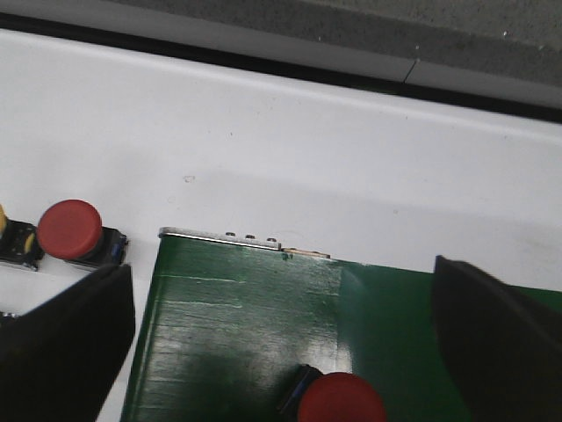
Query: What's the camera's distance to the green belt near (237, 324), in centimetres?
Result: About 26.2 cm.
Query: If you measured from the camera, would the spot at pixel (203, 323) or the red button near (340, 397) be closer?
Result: The red button near (340, 397) is closest.
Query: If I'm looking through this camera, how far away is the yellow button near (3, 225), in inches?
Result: It's 10.5 in away.
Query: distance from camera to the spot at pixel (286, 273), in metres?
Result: About 0.275 m.
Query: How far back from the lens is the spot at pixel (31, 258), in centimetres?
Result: Somewhere near 30.7 cm.
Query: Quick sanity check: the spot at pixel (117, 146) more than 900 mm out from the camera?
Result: No
